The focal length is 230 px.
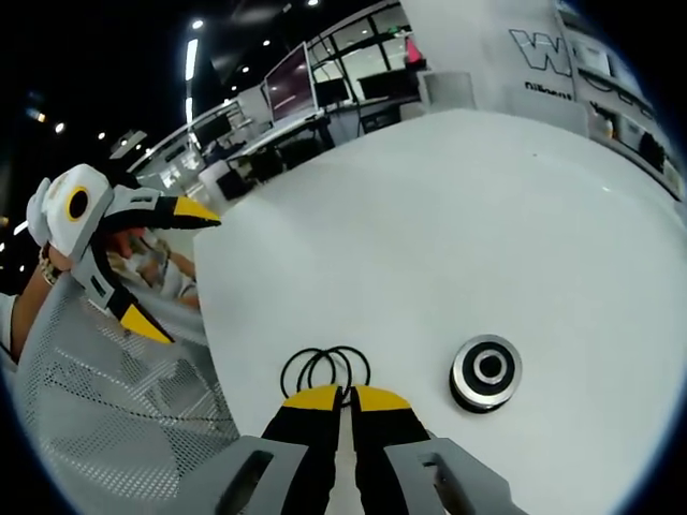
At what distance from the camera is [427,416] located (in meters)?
0.104

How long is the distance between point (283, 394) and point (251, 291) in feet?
0.408

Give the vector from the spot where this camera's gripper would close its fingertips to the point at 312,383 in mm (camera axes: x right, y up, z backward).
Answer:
(-26, -12, -14)

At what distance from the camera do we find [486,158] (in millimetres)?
304

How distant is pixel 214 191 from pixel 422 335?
3.701m

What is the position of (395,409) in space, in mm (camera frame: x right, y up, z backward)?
(20, -54, -78)

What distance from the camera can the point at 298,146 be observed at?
8.051 feet

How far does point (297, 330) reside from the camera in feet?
0.573

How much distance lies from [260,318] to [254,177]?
3.568 meters

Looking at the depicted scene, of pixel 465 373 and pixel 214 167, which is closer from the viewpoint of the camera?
pixel 465 373

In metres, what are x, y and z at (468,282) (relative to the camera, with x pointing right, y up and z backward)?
(0.095, -0.007, -0.158)

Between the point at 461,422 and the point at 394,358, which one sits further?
the point at 394,358

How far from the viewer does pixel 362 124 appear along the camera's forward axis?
5.728 feet

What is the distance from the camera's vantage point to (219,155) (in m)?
2.809

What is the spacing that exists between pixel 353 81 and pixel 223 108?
9.087ft

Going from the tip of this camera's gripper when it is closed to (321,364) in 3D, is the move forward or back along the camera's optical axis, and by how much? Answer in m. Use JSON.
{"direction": "forward", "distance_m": 0.023}

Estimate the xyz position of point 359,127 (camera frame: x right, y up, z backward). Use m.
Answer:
(0.118, 1.334, -1.749)

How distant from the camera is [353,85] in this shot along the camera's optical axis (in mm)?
2903

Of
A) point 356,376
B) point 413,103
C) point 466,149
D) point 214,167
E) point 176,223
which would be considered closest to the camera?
point 356,376

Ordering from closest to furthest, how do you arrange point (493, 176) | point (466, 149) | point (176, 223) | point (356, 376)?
point (356, 376) → point (176, 223) → point (493, 176) → point (466, 149)

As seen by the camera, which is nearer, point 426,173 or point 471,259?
point 471,259

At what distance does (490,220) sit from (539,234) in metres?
0.058

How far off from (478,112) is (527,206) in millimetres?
835

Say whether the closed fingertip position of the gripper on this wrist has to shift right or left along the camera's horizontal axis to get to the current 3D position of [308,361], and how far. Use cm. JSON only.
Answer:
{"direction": "left", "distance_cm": 3.1}

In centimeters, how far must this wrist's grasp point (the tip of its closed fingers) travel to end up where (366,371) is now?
1.4

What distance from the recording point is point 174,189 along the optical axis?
3.454 meters

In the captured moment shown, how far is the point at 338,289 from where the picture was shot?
0.194 meters
